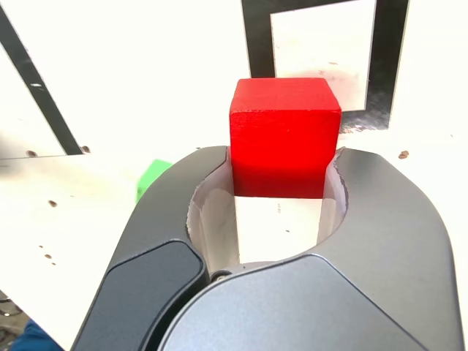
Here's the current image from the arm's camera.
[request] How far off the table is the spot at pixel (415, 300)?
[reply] 17.2 cm.
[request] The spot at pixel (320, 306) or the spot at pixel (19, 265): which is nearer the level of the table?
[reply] The spot at pixel (19, 265).
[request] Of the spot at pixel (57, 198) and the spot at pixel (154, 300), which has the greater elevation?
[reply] The spot at pixel (154, 300).
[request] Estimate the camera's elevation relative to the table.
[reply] 20.6 cm.
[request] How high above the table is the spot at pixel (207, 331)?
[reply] 18.2 cm.
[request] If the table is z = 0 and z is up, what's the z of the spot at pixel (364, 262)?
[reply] 16.4 cm.
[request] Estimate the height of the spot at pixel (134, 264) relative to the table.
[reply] 16.7 cm.
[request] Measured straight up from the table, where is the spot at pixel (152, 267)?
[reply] 16.7 cm.
